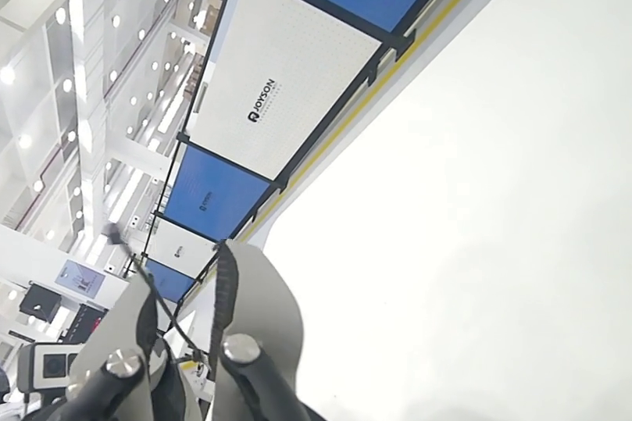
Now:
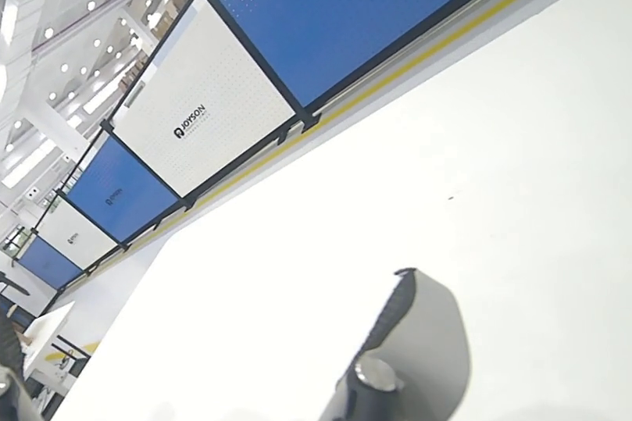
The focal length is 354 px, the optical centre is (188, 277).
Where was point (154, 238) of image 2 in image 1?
[255, 230]
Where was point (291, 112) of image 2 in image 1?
[377, 44]
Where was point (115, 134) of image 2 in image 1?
[192, 142]
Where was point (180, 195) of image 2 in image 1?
[271, 178]
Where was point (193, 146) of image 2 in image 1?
[272, 124]
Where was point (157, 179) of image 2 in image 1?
[243, 170]
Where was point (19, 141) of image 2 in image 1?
[113, 180]
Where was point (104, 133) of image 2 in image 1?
[182, 145]
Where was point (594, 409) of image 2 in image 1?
out of view
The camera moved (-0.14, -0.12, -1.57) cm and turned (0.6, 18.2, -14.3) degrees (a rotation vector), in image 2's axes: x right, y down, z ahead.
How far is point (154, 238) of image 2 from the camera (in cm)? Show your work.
In image 1: (255, 230)
Lens distortion: small
Without the rotation = (255, 230) rotated by (-0.6, -18.2, 14.3) degrees = (152, 238)
Disparity in x = 152 - 154 = -2 px, too small to triangulate
Depth by eye ≈ 347.2 cm
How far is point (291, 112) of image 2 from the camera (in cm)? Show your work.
In image 1: (377, 44)
Lens distortion: small
Without the rotation = (377, 44) rotated by (-0.6, -18.2, 14.3) degrees = (293, 111)
Disparity in x = 293 - 291 = 2 px, too small to triangulate
Depth by eye ≈ 243.6 cm
